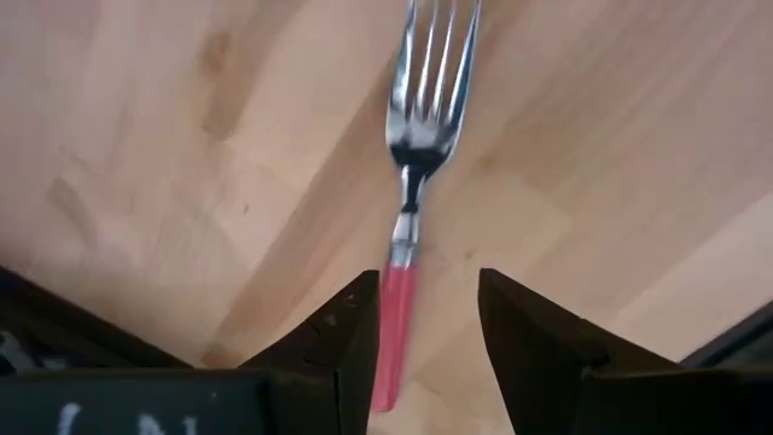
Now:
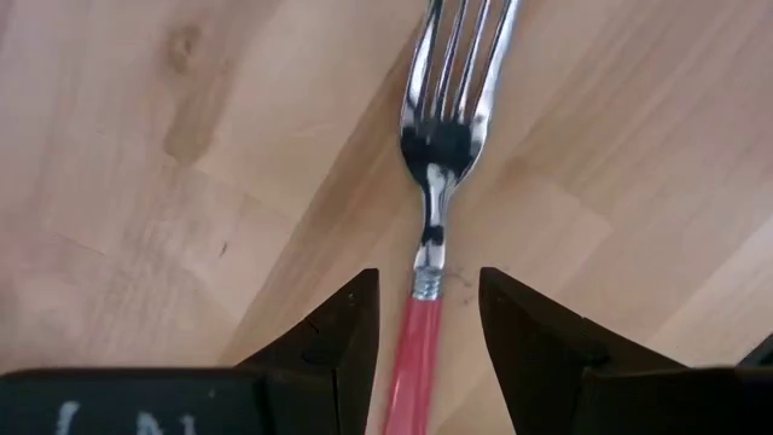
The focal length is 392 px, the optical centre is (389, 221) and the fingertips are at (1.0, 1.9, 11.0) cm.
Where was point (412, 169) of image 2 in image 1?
[396, 158]
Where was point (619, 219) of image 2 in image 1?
[581, 215]
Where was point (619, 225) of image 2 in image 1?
[581, 220]
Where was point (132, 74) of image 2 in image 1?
[180, 68]
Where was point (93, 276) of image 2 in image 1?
[149, 222]
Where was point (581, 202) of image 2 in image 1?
[546, 198]
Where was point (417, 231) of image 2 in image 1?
[396, 209]
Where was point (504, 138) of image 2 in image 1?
[476, 136]
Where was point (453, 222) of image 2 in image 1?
[428, 204]
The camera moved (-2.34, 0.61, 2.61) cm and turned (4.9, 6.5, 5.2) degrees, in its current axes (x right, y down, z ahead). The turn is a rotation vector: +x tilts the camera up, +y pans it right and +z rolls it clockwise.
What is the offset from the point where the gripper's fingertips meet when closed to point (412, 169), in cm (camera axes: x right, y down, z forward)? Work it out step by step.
Same point in image 1: (396, 158)
Lens distortion: small
Corrected for the turn = (396, 158) rotated by (-4.9, -6.5, -5.2) degrees = (347, 193)
Parallax in x = 347 − 412 = -65 px
Pixels from centre = 347 − 389 = -42 px
Depth = (focal length × move right − pixels from centre × move ahead) ÷ parallax = (392 × (-2.34) − (-42) × 2.61) ÷ (-65) = (-917.28 − (-109.62)) ÷ (-65) = -807.66 ÷ (-65) = 12.4 cm
Right of the camera = (x − centre x) × depth ÷ focal length = (412 − 389) × 12.4 ÷ 392 = 0.7 cm
Down from the camera = (y − centre y) × depth ÷ focal length = (169 − 221) × 12.4 ÷ 392 = -1.6 cm
Offset = (right, down, depth) − fingertips = (0.7, -1.6, 12.4) − (1.0, 1.9, 11.0) = (-0.3, -3.5, 1.4) cm
Would closing now pinch that exact spot? no
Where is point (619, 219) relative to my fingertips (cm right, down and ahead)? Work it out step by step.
Same point in image 1: (581, 215)
Lens distortion: small
Corrected for the turn = (581, 215) rotated by (-4.9, -6.5, -5.2) degrees = (529, 233)
Parallax in x = 529 − 619 = -90 px
Pixels from centre = 529 − 389 = 140 px
Depth = (focal length × move right − pixels from centre × move ahead) ÷ parallax = (392 × (-2.34) − 140 × 2.61) ÷ (-90) = (-917.28 − 365.4) ÷ (-90) = -1282.68 ÷ (-90) = 14.3 cm
Right of the camera = (x − centre x) × depth ÷ focal length = (619 − 389) × 14.3 ÷ 392 = 8.4 cm
Down from the camera = (y − centre y) × depth ÷ focal length = (219 − 221) × 14.3 ÷ 392 = -0.1 cm
Offset = (right, down, depth) − fingertips = (8.4, -0.1, 14.3) − (1.0, 1.9, 11.0) = (7.4, -2.0, 3.3) cm
Would closing now pinch that exact spot? no
